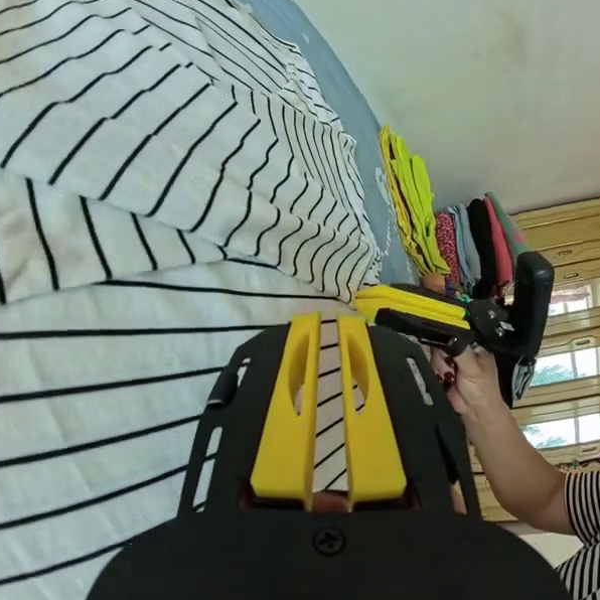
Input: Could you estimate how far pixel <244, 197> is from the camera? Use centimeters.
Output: 29.4cm
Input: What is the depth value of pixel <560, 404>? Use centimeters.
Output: 171.6cm
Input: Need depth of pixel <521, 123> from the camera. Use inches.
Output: 45.2in
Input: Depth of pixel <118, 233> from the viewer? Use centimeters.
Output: 18.8cm
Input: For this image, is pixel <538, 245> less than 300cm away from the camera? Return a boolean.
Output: true
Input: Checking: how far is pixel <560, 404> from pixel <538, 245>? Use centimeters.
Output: 147.0cm
